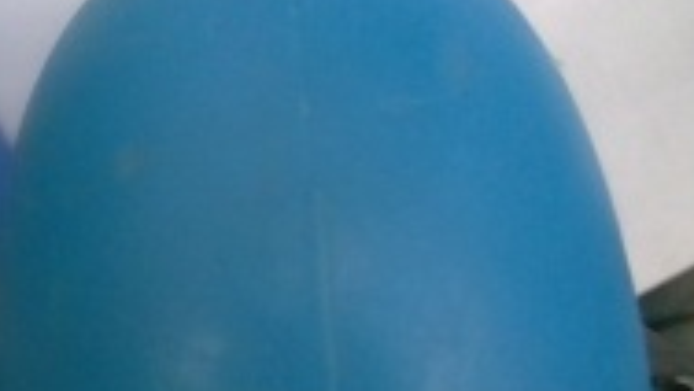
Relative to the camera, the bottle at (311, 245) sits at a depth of 7 cm.
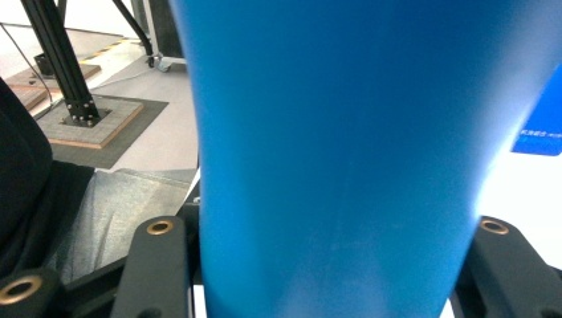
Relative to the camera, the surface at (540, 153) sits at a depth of 32 cm.
